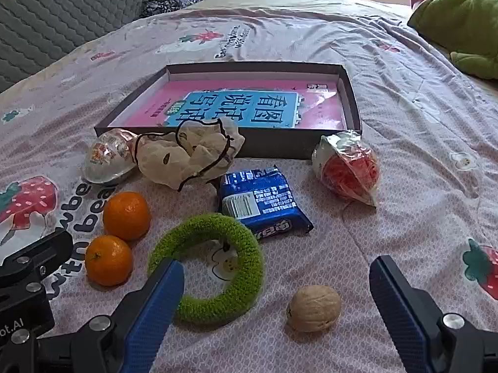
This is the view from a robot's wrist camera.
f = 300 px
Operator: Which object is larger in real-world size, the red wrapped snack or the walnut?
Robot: the red wrapped snack
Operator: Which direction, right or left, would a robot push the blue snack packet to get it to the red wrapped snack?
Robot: right
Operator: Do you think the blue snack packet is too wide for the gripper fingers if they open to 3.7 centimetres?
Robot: yes
